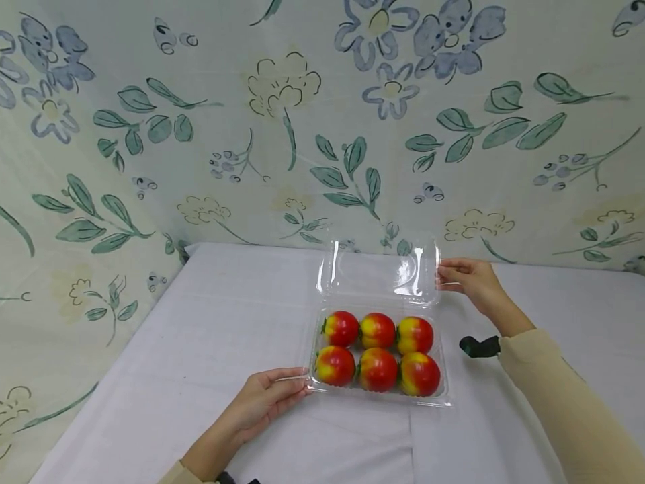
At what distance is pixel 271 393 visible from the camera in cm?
44.1

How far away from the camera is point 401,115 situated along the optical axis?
19.41 inches

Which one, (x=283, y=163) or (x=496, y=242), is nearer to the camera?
(x=283, y=163)

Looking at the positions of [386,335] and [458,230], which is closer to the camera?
[386,335]

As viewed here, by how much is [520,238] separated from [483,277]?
207 millimetres

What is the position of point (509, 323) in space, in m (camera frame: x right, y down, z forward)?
(0.271, 0.131, 0.472)

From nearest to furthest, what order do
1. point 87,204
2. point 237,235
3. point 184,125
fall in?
point 87,204 < point 184,125 < point 237,235

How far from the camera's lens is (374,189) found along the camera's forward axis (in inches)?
24.38

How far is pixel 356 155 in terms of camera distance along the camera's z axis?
0.57m

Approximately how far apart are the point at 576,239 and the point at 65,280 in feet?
3.00

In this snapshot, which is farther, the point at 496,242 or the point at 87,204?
the point at 496,242

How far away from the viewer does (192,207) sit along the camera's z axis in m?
0.71

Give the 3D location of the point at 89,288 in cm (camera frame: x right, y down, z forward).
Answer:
(-39.1, 8.6, 50.9)

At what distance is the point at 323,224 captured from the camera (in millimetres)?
688

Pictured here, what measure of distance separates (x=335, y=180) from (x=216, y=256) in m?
0.36

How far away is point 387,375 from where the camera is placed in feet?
1.59

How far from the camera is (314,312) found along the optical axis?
2.137ft

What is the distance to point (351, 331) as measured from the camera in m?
0.54

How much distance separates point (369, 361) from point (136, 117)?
0.61 metres

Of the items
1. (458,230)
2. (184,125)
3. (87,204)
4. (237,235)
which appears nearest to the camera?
(87,204)

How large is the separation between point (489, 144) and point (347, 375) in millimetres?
466

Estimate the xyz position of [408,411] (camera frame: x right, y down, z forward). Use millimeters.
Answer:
(131, 288, 491)

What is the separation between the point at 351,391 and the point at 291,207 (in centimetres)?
40.0
